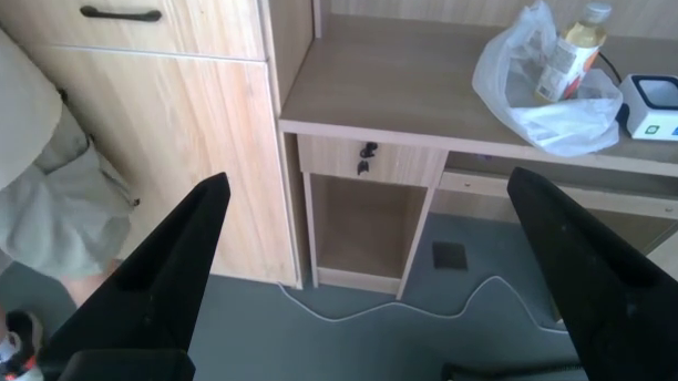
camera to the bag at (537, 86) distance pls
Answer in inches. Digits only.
28.8
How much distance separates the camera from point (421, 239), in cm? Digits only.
127.2
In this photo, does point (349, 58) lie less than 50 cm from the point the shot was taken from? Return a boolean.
False
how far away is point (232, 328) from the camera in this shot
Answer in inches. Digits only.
41.6
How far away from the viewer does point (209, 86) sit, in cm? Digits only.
63.4
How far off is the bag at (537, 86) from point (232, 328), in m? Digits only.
0.988
